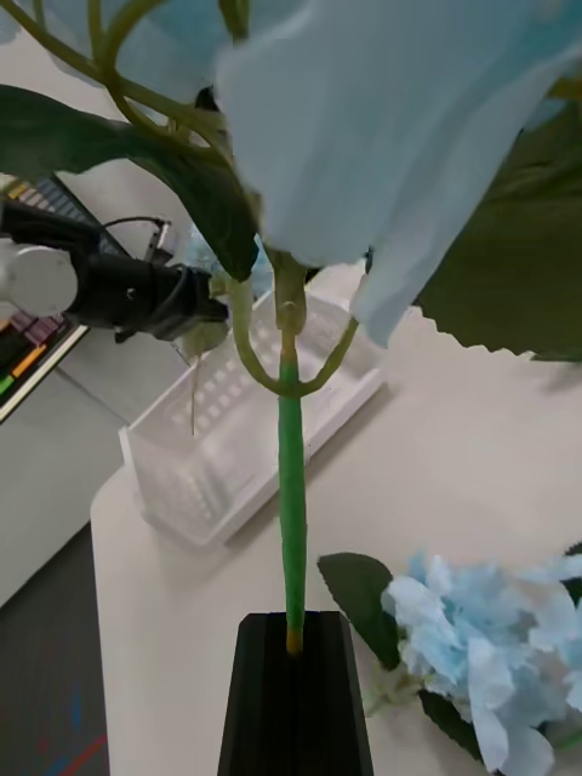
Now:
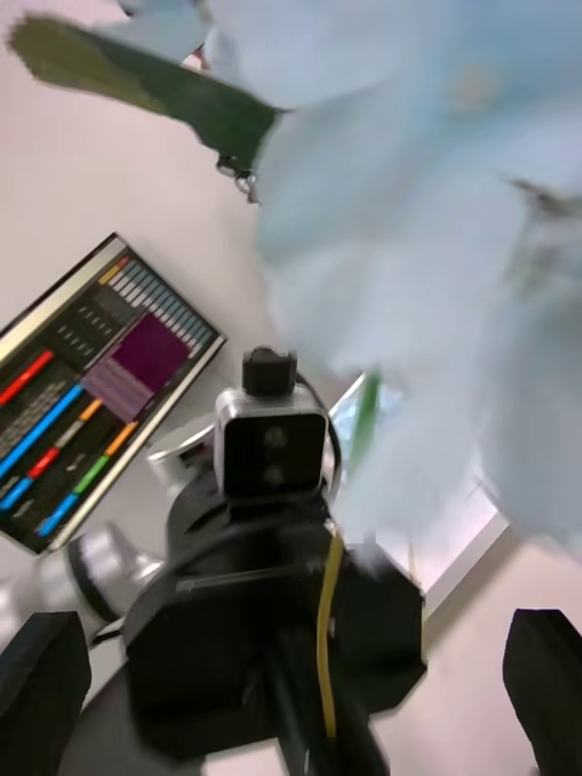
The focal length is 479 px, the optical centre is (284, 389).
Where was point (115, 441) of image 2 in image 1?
[24, 362]
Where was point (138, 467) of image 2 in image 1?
[47, 391]
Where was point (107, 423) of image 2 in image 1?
[15, 343]
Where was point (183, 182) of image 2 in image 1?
[105, 98]
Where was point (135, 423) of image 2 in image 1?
[44, 347]
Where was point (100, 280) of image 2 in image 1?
[9, 193]
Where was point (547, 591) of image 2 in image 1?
[364, 463]
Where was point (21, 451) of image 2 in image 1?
out of view
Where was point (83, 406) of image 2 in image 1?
out of view
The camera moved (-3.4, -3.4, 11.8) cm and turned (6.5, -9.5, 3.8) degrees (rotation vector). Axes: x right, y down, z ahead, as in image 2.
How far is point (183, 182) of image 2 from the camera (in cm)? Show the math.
Same point in image 1: (105, 98)
Lens distortion: small
Without the rotation = (105, 98) rotated by (-6.5, 9.5, -3.8) degrees = (183, 188)
Disparity in y = 188 - 182 = 6 px, too small to triangulate
Estimated depth: about 200.6 cm
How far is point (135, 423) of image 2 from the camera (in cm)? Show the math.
Same point in image 1: (44, 347)
Lens distortion: small
Without the rotation = (44, 347) rotated by (-6.5, 9.5, -3.8) degrees = (137, 415)
Disparity in y = 415 - 423 = -8 px, too small to triangulate
Estimated depth: about 182.4 cm
